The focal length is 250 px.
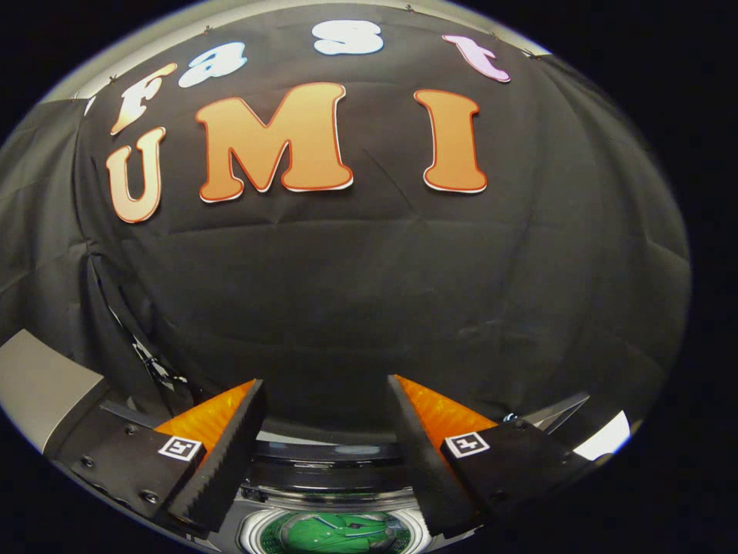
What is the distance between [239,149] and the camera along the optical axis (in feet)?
1.506

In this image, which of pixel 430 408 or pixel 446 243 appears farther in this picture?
pixel 446 243

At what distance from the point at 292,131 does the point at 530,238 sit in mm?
646

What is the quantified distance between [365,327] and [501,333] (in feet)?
1.345

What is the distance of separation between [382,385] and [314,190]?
0.670 m

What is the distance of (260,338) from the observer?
2.230ft

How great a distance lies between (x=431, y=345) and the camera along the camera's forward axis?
66.3 cm

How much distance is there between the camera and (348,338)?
25.88 inches

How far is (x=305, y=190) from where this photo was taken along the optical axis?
50.7 cm

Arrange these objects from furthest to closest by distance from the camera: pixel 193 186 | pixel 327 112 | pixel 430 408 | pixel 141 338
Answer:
pixel 141 338, pixel 193 186, pixel 327 112, pixel 430 408

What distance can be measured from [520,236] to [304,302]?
0.591 m

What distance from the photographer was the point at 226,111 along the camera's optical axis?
414mm

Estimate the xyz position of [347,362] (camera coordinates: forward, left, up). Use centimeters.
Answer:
(69.3, 5.5, -28.3)

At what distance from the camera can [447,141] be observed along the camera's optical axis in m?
0.478

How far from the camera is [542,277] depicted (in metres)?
0.599

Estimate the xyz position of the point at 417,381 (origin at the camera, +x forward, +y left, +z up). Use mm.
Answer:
(724, -163, -370)

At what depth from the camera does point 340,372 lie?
71.3 cm

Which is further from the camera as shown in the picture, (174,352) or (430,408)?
(174,352)

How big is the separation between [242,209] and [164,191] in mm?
280

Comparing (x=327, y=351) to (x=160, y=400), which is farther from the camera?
(x=160, y=400)

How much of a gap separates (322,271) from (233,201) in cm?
29.2

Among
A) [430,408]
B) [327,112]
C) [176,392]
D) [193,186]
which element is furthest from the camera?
[176,392]

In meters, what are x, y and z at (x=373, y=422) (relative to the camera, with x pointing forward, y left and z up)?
(0.827, -0.041, -0.639)
